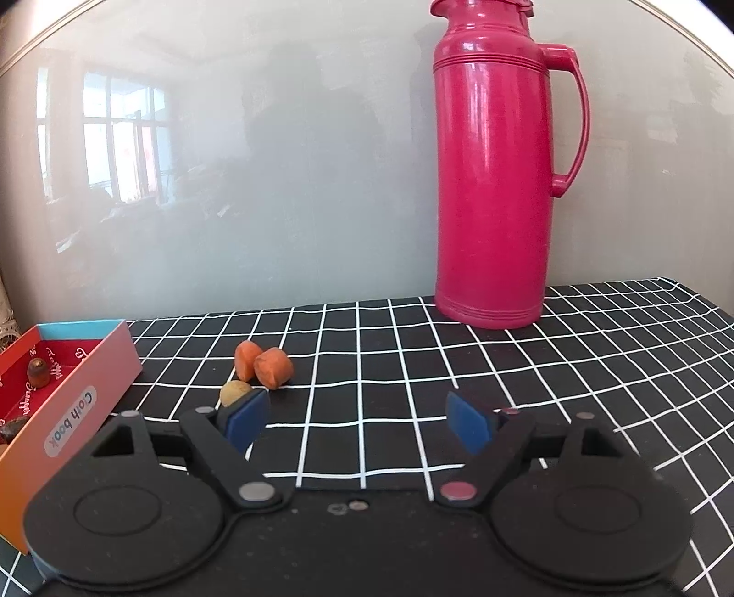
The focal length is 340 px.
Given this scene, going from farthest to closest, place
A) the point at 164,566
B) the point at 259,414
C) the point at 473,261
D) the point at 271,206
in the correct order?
1. the point at 271,206
2. the point at 473,261
3. the point at 259,414
4. the point at 164,566

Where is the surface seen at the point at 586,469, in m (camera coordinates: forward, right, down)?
(0.055, 0.048, 0.033)

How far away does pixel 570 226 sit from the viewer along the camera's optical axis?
41.9 centimetres

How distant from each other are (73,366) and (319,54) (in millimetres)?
474

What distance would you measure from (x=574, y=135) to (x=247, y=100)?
44.1 cm

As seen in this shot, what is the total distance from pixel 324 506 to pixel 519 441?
0.049 meters

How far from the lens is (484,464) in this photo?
64mm

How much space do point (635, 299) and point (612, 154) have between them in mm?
222

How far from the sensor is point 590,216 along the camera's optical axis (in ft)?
1.354

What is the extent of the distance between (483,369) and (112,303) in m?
0.535

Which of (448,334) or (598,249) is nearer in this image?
(448,334)

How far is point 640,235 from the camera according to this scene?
16.57 inches

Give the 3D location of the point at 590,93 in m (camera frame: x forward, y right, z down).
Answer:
(0.334, 0.337, -0.320)

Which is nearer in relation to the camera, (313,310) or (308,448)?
(308,448)

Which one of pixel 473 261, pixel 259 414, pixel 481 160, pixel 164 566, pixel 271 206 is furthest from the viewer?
pixel 271 206

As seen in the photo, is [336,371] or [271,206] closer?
[336,371]

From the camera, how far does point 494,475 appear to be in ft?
0.198

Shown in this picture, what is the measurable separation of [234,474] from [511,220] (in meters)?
0.322

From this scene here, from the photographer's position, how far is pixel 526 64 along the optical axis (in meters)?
0.231

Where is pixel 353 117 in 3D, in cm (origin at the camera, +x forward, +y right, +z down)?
(36.1, -0.6, -23.3)

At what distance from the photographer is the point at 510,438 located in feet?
0.242

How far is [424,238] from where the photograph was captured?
425 mm

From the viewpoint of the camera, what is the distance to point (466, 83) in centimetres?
26.1
